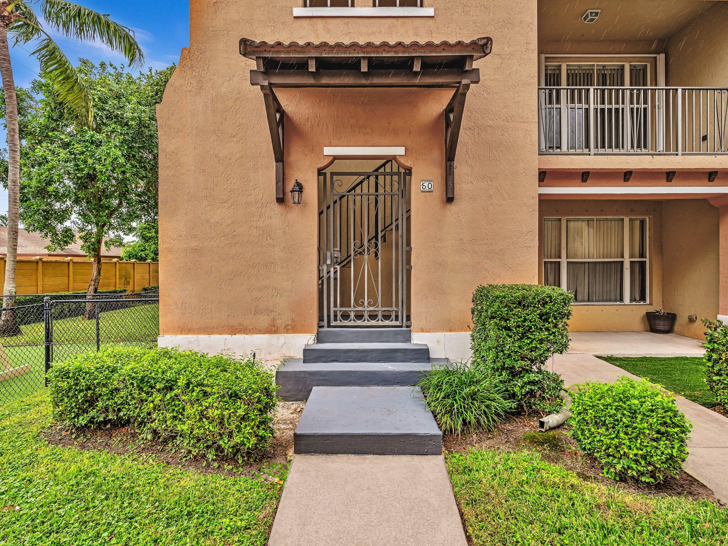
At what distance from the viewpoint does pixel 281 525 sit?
232 centimetres

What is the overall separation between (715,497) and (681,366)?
4.09 metres

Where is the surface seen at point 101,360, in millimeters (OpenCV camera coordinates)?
(-2711, 910, 3629)

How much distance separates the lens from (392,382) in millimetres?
4375

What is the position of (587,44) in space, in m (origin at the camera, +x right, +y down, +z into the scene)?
(4.90, -5.02, 7.71)

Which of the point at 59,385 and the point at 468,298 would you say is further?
the point at 468,298

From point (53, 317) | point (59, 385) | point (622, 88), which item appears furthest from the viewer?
point (53, 317)

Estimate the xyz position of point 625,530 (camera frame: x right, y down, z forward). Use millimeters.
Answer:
(1679, 1651, 2250)

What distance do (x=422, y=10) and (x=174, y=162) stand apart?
4162 millimetres

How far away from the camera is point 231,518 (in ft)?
7.86

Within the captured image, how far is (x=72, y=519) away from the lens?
238 centimetres

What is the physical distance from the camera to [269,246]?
199 inches

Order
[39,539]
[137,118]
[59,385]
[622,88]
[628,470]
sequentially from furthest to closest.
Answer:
[137,118], [622,88], [59,385], [628,470], [39,539]

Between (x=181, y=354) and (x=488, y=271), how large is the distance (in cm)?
408

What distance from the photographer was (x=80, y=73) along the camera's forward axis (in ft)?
41.6

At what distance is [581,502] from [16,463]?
4605 mm

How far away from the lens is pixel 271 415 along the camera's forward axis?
402cm

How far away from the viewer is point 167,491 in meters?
2.64

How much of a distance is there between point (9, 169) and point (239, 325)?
9655mm

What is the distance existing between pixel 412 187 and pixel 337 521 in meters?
4.06

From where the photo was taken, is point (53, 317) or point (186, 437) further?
point (53, 317)

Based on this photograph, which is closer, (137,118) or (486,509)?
(486,509)

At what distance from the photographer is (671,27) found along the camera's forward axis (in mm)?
7367
